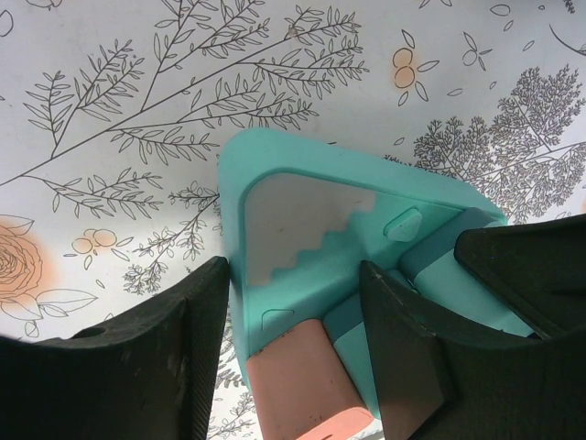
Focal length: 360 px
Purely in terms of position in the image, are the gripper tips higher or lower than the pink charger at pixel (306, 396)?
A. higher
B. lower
A. higher
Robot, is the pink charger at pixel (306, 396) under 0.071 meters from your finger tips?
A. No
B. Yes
B. Yes
